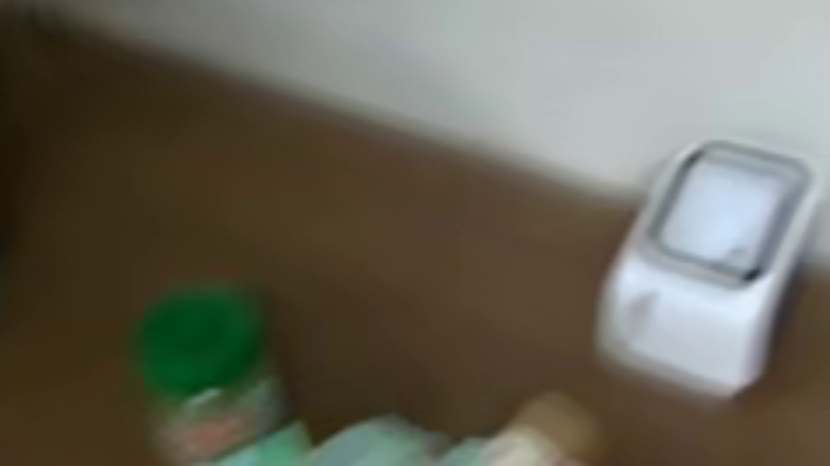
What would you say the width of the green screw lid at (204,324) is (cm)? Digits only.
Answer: 6.6
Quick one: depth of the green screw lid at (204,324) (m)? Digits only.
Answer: 0.604
